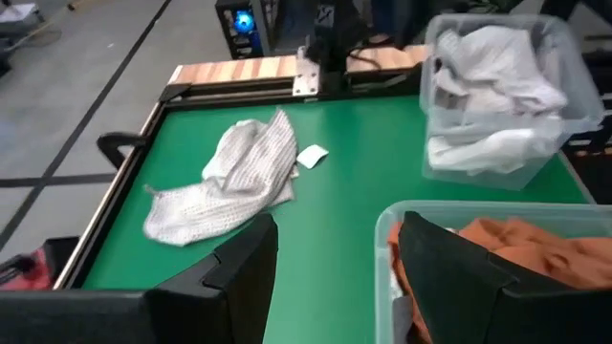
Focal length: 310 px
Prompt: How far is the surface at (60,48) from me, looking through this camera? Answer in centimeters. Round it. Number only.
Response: 303

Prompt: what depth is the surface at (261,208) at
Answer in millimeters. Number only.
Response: 478

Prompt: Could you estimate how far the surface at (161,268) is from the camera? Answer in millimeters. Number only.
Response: 441

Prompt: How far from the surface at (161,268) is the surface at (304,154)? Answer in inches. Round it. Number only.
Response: 11

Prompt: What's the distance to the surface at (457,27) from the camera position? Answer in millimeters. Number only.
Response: 471

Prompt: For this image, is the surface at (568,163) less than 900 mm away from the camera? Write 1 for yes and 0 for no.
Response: 1

